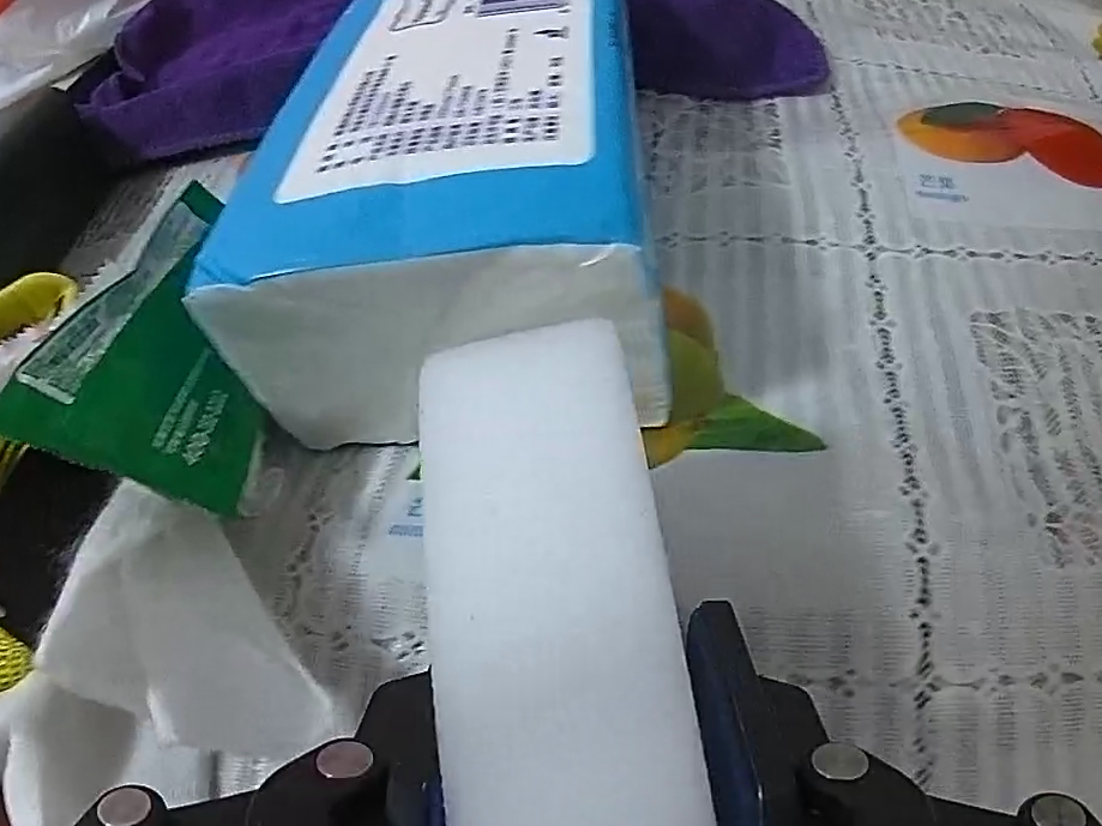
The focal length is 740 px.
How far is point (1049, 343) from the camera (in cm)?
15.8
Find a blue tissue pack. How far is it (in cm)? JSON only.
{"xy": [440, 188], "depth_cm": 12.6}
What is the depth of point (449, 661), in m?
0.086
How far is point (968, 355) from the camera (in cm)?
15.9
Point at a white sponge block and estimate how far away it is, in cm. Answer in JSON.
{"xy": [579, 815], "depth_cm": 7.5}
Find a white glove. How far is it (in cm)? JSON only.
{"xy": [40, 746], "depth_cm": 10.6}
